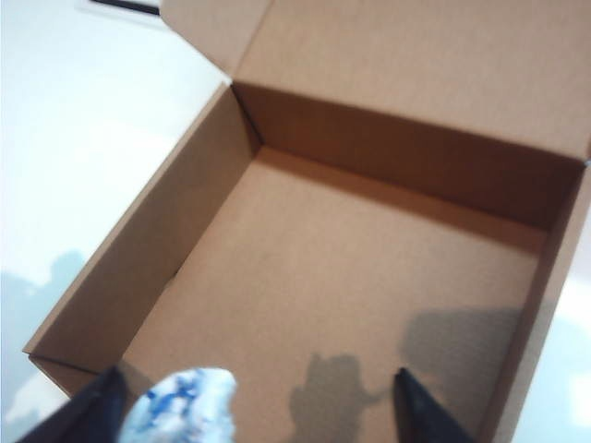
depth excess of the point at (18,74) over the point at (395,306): 21.8cm.
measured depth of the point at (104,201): 32.6cm.
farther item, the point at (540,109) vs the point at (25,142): The point at (25,142).
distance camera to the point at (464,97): 21.1cm.
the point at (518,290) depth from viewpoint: 21.8cm.
